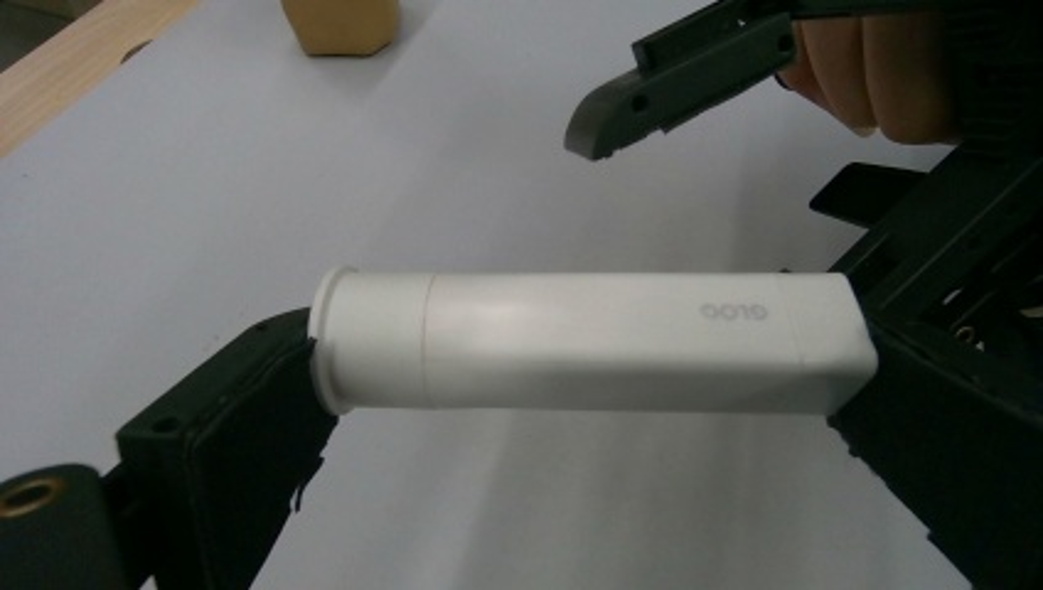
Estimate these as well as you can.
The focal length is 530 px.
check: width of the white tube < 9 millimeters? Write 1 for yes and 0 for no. 0
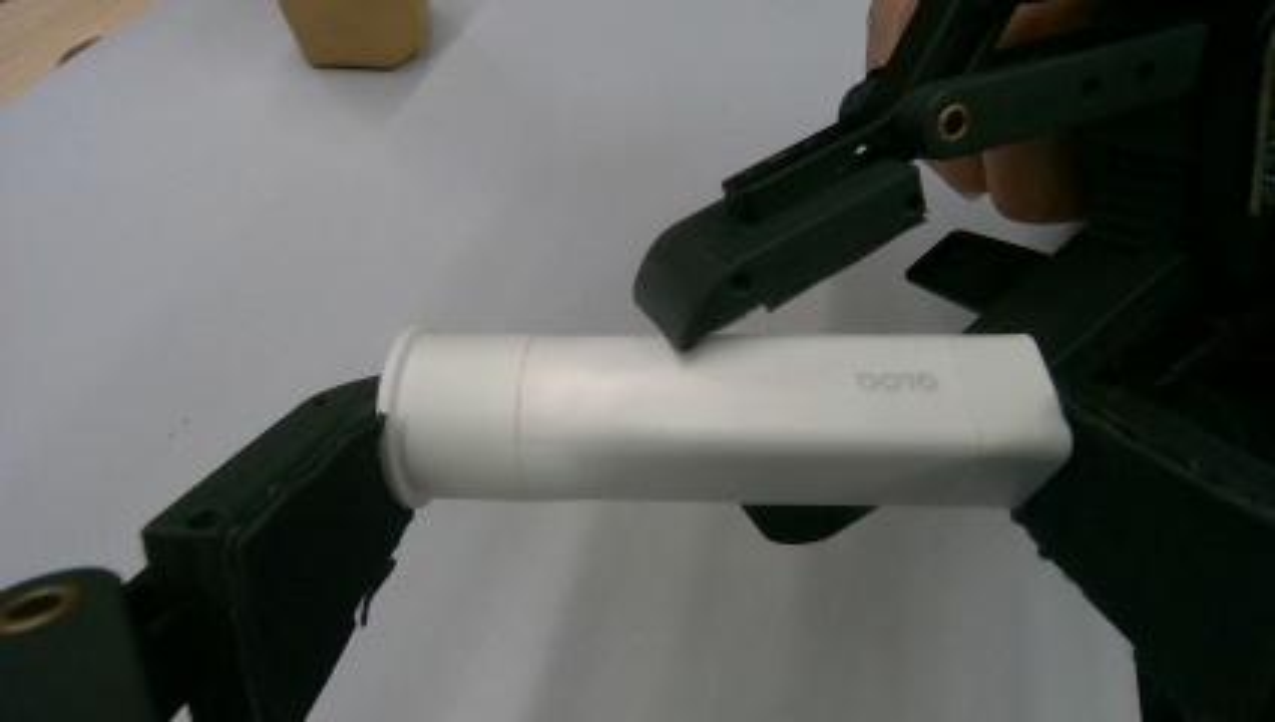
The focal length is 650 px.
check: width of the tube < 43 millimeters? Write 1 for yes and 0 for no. 1
